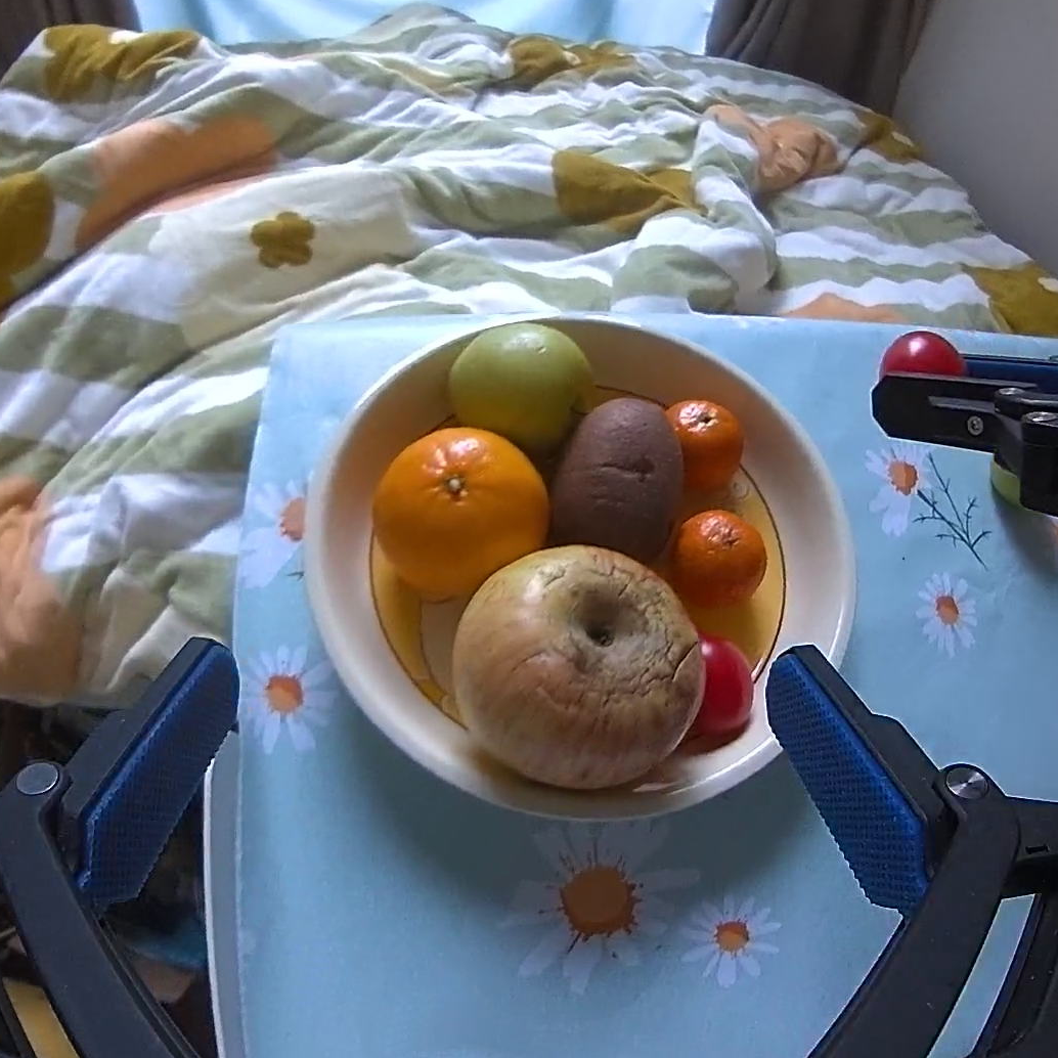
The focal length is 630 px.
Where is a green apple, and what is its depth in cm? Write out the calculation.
Pixel: (518, 382)
Endpoints: (460, 356), (582, 408)
Size in the image = sqrt((582 - 460)^2 + (408 - 356)^2) = 133 px
Actual size: about 5.0 cm
Depth = focal length * actual size / size in the image = 630 * 5.0 / 133 = 23.7 cm
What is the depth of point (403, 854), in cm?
17.8
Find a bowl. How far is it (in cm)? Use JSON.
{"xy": [387, 641], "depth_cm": 21.2}
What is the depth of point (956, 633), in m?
0.23
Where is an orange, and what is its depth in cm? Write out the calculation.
Pixel: (460, 501)
Endpoints: (385, 556), (529, 459)
Size in the image = sqrt((529 - 385)^2 + (556 - 459)^2) = 174 px
Actual size: about 5.7 cm
Depth = focal length * actual size / size in the image = 630 * 5.7 / 174 = 20.6 cm
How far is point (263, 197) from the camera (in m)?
0.59
